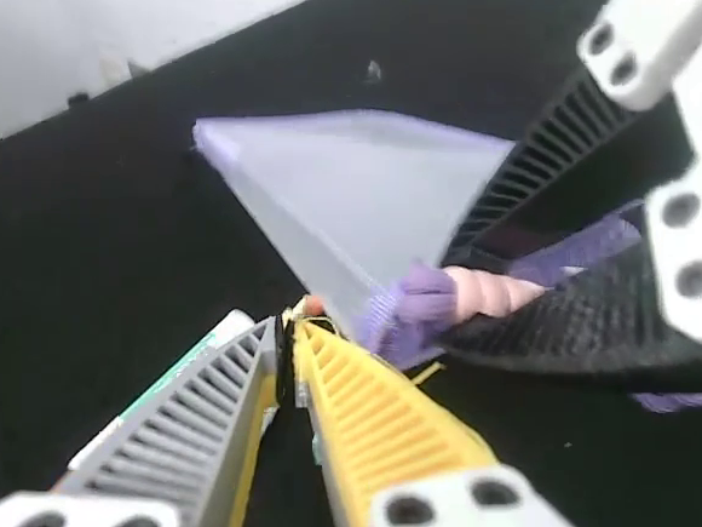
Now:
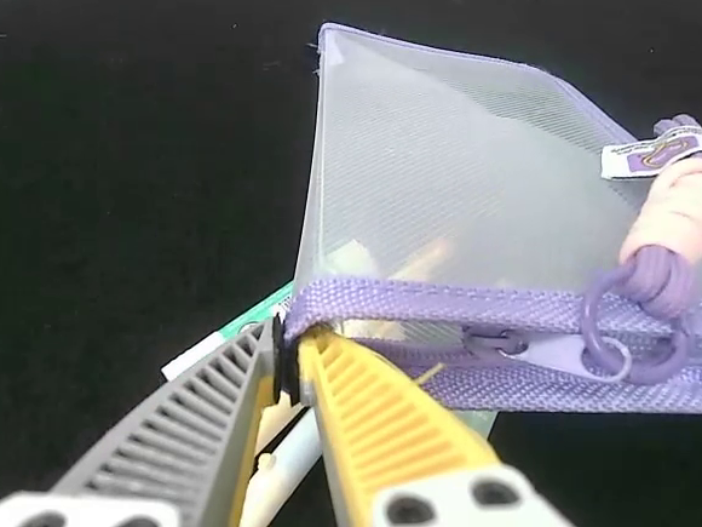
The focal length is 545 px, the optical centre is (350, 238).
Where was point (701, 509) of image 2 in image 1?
[561, 445]
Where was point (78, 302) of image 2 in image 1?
out of view
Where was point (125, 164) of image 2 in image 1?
[28, 284]
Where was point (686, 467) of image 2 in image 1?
[544, 412]
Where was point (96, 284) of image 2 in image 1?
[8, 394]
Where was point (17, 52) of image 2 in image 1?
out of view
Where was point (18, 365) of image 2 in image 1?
out of view
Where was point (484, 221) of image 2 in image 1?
[342, 251]
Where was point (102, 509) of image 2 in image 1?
on the gripper
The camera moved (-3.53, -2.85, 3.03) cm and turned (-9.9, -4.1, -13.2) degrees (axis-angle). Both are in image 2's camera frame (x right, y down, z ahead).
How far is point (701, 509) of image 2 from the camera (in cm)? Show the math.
Match in image 1: (561, 445)
Lens distortion: small
Without the rotation = (561, 445) rotated by (9.9, 4.1, 13.2) degrees = (552, 393)
Parallax in x = 552 - 701 = -149 px
Pixels from centre = 552 - 350 = 202 px
Depth = (focal length * move right - pixels from centre * move ahead) / parallax = (545 * (-3.53) - 202 * 3.03) / (-149) = (-1923.85 - 612.06) / (-149) = -2535.91 / (-149) = 17.0 cm
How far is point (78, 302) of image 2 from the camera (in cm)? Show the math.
Match in image 1: out of view, so can't triangulate
Estimated depth: about 23.2 cm
